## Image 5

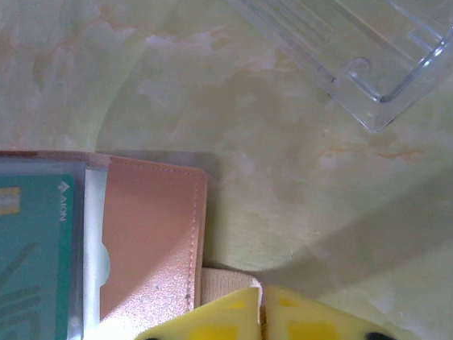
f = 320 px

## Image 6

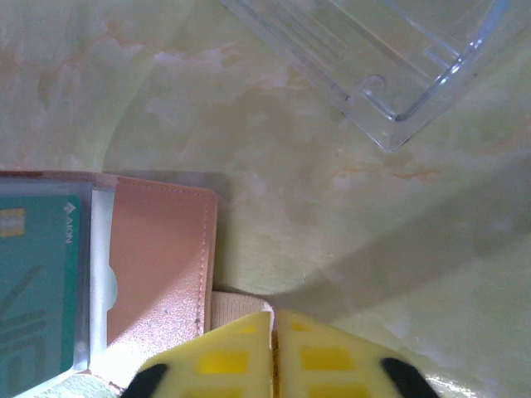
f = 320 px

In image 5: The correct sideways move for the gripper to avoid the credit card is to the right.
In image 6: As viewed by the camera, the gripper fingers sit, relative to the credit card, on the right.
